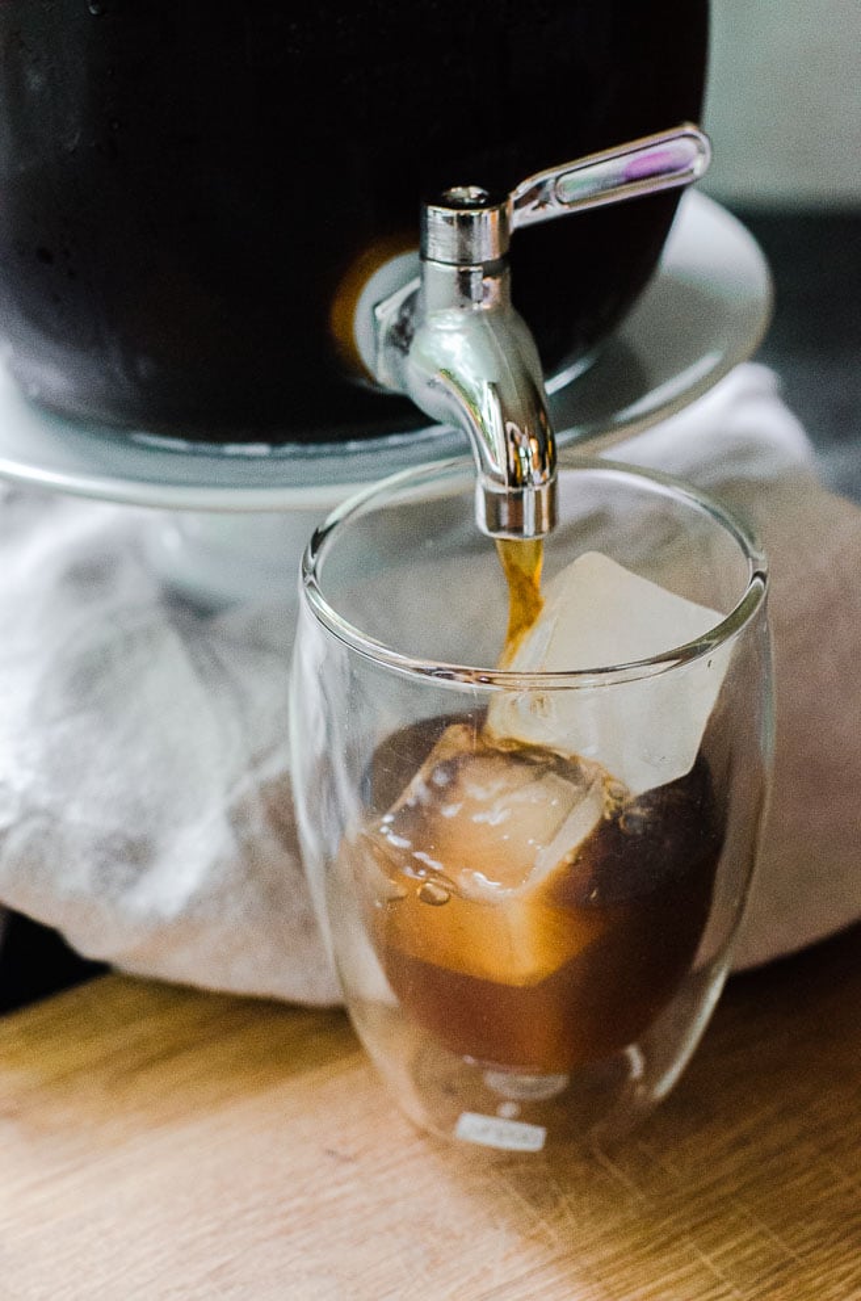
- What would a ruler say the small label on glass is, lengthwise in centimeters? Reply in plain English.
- Probably 2 cm.
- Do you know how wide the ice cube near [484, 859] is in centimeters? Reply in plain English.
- I'd say 4 cm.
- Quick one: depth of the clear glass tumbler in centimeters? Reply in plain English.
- 41 cm, roughly.
